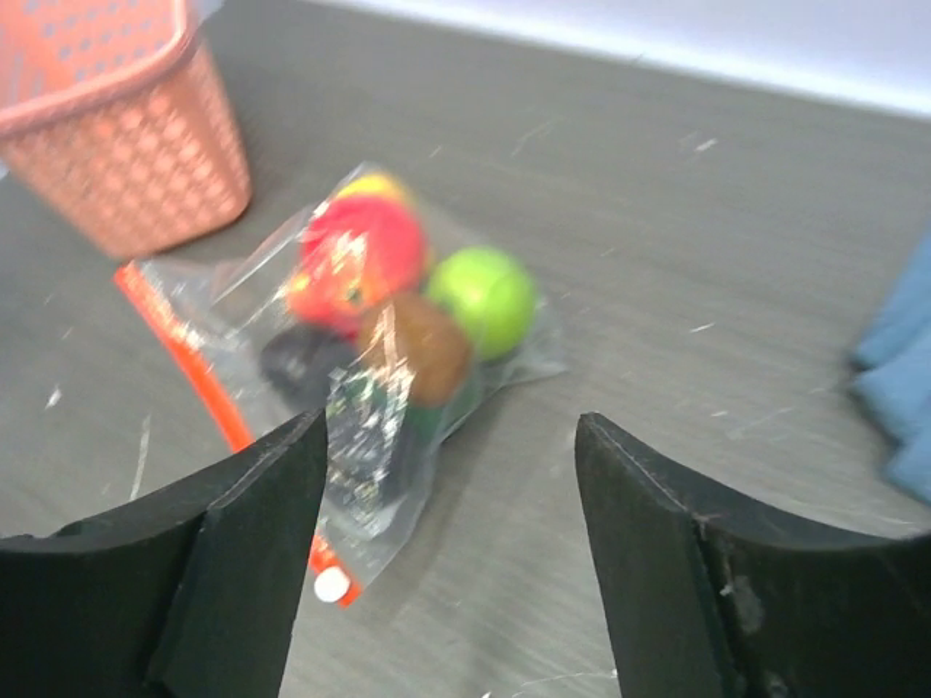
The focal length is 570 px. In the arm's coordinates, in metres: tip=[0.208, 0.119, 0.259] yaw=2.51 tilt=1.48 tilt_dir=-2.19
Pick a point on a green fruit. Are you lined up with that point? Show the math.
Green fruit: pixel (486, 290)
Spot straight below the gripper: (504, 610)
Gap right in the picture: about 0.003 m
Gap up in the picture: about 0.165 m
Picture right, in the arm's axes = (cos(yaw), sin(yaw)) = (cos(2.51), sin(2.51)) = (-0.807, 0.590)
Picture up, in the arm's axes = (-sin(yaw), cos(yaw)) = (-0.590, -0.807)
Move = gap right * picture right + gap up * picture up = 0.003 * (-0.807, 0.590) + 0.165 * (-0.590, -0.807) = (-0.100, -0.131) m
Goal = tip + move = (0.208, 0.119) + (-0.100, -0.131) = (0.108, -0.012) m
Length of the move = sqrt((-0.100)^2 + (-0.131)^2) = 0.165 m
Lined up (within 0.02 m)? 0.165 >= 0.02, so no
